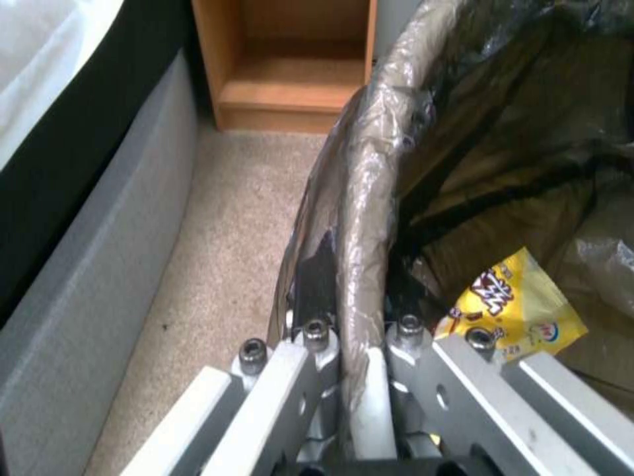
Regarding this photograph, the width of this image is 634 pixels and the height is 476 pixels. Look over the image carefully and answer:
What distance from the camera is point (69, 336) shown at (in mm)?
419

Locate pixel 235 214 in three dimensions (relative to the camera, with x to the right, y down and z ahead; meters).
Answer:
(-0.181, -0.044, 0.725)

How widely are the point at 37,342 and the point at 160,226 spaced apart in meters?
0.269

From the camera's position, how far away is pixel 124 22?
507 millimetres

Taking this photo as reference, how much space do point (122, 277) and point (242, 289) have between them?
0.669ft

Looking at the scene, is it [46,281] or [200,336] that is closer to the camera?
[46,281]

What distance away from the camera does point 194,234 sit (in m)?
0.697

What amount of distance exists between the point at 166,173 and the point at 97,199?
0.167 m

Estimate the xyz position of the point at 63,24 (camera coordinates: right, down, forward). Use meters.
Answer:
(-0.282, -0.181, 0.356)

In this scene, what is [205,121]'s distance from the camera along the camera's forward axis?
0.899 m

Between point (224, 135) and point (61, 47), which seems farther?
point (224, 135)

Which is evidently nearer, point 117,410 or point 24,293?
point 24,293

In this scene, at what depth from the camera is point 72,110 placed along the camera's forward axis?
424mm

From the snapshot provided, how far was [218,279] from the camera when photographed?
0.639 m

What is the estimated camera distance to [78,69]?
0.377 metres

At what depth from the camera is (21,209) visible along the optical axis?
0.370 meters

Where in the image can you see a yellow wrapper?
(512, 307)

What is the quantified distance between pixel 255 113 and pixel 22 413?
0.666 metres
